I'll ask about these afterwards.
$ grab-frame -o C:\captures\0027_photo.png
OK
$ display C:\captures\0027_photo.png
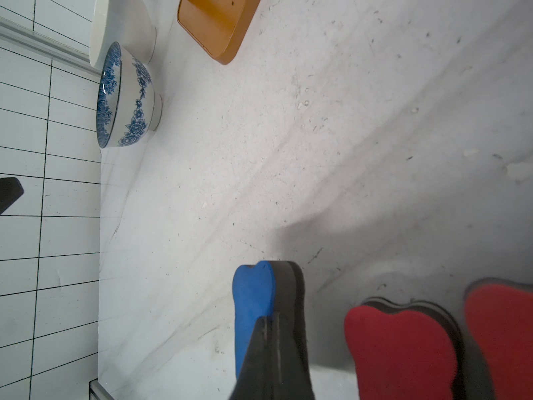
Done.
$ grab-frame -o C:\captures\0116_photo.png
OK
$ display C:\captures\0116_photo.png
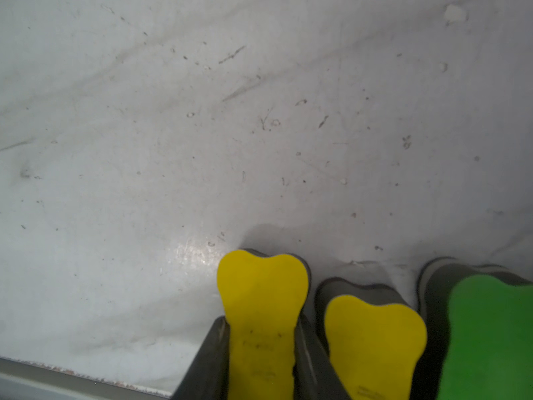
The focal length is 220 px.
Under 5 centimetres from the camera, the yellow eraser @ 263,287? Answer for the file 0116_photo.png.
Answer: No.
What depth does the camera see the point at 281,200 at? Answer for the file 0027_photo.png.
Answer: Roughly 15.2 centimetres.
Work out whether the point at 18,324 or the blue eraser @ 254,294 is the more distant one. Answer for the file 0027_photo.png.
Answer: The point at 18,324.
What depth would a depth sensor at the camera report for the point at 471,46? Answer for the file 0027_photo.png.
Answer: Roughly 8.8 centimetres.
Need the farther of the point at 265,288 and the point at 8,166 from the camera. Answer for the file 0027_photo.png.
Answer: The point at 8,166.
